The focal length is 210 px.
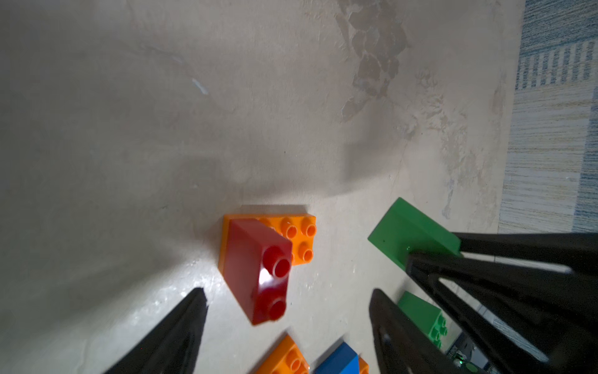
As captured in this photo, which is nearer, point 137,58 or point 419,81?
point 137,58

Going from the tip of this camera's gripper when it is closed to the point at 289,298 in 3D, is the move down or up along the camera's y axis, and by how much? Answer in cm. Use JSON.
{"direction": "down", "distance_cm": 2.8}

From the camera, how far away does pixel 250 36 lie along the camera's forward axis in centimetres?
11.6

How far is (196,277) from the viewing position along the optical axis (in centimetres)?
11.2

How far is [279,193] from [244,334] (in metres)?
0.09

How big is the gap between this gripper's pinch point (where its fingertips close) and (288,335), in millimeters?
78

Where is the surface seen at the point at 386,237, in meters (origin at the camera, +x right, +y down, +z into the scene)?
(0.066, 0.036, 0.143)

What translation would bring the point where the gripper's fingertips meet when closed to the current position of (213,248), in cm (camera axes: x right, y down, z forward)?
(-4.2, -1.6, 2.0)

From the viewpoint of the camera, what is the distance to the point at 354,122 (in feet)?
0.56

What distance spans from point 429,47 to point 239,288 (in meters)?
0.28

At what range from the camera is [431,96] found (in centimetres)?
23.8

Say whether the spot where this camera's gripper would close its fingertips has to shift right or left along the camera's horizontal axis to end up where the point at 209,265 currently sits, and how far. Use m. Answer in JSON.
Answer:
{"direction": "left", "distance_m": 0.044}

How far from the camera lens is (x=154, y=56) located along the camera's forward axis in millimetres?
93

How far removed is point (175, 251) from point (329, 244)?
0.11m

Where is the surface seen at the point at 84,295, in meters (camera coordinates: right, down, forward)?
(-0.086, 0.045, 0.088)

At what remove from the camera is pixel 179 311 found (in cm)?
7.7

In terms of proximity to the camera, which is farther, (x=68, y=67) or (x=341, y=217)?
(x=341, y=217)

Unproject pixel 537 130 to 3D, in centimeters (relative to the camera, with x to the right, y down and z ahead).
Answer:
(55.7, -10.7, 46.7)

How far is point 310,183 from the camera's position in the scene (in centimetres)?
14.9

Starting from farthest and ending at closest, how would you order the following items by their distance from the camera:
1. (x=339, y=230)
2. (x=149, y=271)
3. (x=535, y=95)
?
(x=535, y=95) > (x=339, y=230) > (x=149, y=271)

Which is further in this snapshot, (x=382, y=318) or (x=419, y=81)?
(x=419, y=81)

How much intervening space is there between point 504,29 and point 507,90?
10.4 centimetres

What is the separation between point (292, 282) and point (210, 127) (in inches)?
4.38

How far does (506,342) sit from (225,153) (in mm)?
164

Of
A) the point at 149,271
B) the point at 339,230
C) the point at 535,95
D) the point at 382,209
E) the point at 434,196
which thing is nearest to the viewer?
the point at 149,271

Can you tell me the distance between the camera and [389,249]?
14.3 cm

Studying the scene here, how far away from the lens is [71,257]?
85 mm
